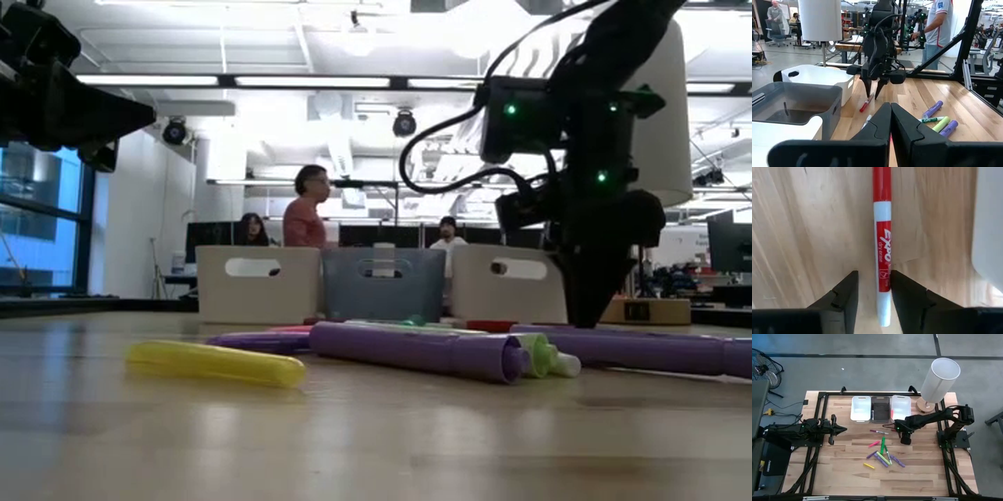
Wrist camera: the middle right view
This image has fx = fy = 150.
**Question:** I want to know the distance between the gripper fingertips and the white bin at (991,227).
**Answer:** About 7.6 centimetres straight-line.

